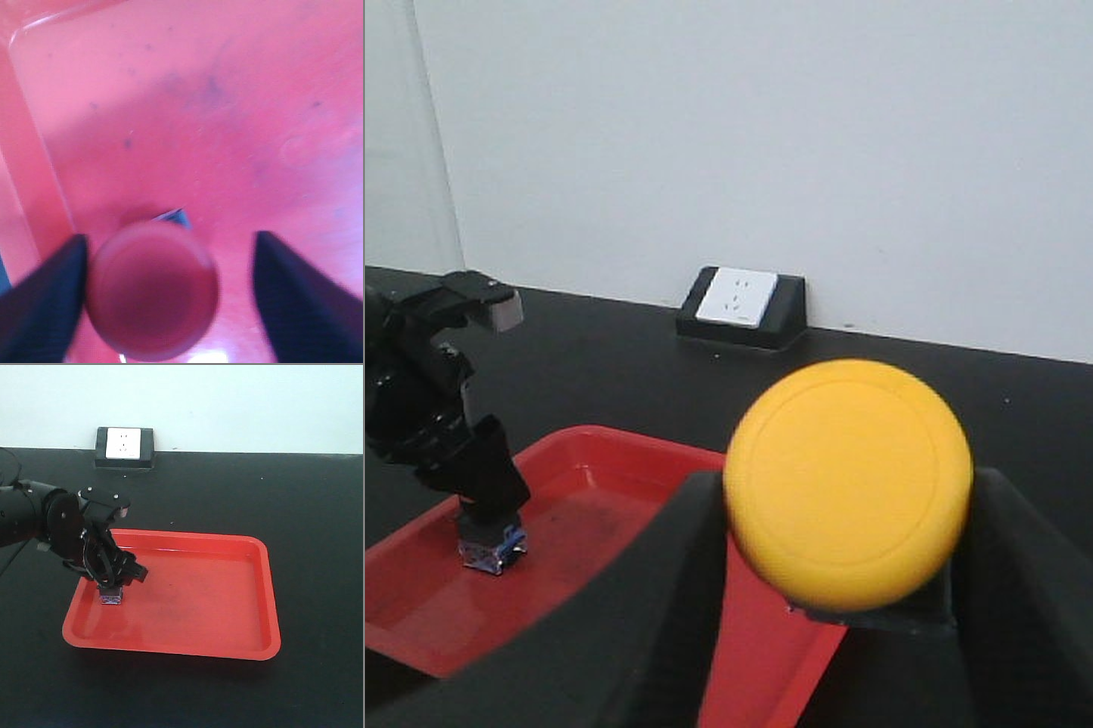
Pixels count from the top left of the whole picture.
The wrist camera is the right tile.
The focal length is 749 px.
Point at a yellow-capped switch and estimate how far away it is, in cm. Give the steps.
Location: (849, 454)
Endpoints: (848, 360), (848, 612)
Size in the image = 612 - 360 = 252 px
Physical size: about 3.9 cm
Distance from the camera = focal length * physical size / size in the image = 749 * 3.9 / 252 = 11.6 cm
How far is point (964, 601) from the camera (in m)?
0.109
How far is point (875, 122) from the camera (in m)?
0.861
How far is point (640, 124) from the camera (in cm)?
96.8
